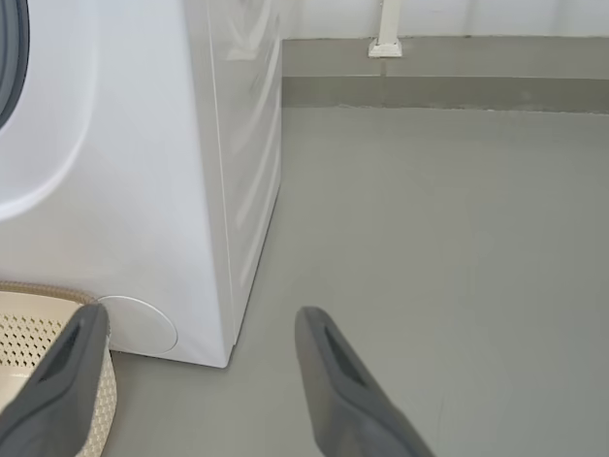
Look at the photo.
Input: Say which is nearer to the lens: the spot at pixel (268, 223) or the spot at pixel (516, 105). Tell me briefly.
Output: The spot at pixel (268, 223) is closer to the camera.
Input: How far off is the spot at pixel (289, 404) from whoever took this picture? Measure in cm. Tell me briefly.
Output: 51.5 cm from the camera.
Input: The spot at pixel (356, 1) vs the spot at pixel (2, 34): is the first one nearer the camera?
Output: no
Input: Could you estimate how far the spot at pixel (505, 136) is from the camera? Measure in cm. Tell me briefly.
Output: It's roughly 93.4 cm from the lens.
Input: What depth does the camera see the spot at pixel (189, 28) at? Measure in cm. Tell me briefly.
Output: 30.2 cm from the camera.
